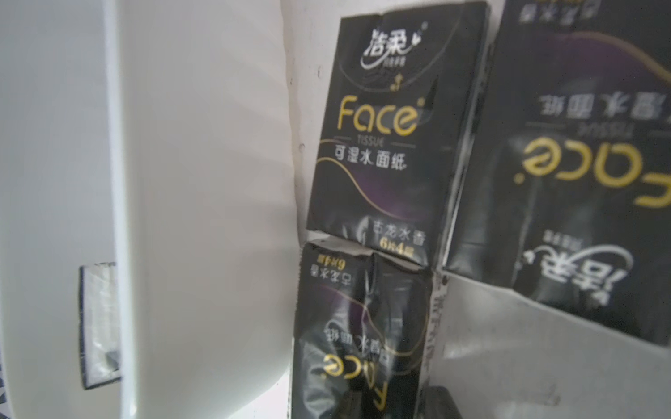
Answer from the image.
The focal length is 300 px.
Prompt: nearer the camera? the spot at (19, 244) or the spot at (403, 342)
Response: In this photo, of the spot at (19, 244) and the spot at (403, 342), the one closer to the camera is the spot at (403, 342).

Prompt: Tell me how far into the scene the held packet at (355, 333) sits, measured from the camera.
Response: Along the camera's viewing axis, the held packet at (355, 333) is 0.08 m out.

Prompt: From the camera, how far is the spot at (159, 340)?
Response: The spot at (159, 340) is at a depth of 0.07 m.

